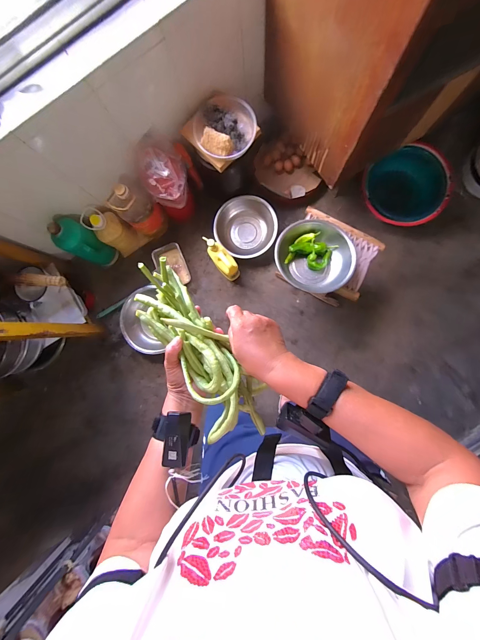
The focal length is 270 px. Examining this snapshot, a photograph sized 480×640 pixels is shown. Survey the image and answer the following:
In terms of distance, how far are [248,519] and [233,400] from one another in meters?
0.13

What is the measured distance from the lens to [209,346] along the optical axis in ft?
1.27

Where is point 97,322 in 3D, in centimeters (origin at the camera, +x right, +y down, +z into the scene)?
(-68.2, 1.4, 128.1)

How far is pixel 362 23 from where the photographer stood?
0.58m

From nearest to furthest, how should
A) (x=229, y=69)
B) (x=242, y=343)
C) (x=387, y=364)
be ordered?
(x=242, y=343)
(x=229, y=69)
(x=387, y=364)

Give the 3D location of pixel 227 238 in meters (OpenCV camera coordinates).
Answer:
(-0.057, -0.376, 1.240)

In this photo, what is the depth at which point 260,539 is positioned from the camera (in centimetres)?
25.7

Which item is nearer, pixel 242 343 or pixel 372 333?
pixel 242 343

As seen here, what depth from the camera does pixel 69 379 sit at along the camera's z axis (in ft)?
4.20

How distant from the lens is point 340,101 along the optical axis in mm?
772

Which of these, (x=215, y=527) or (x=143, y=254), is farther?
(x=143, y=254)

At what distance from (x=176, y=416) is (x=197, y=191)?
1.05 meters

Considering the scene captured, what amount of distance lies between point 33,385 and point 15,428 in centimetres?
23.2

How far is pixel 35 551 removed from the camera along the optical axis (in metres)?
1.26

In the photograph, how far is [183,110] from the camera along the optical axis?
3.192ft

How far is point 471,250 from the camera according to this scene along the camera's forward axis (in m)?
1.19

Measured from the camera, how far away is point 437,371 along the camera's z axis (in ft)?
3.73

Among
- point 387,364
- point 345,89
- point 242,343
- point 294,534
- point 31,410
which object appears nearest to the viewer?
point 294,534

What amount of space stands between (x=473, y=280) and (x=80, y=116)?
1.62 metres

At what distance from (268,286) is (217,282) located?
9.40 inches

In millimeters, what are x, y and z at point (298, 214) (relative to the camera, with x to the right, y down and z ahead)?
(266, -480, 1215)

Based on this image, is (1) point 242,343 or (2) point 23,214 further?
(2) point 23,214

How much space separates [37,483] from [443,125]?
98.05 inches
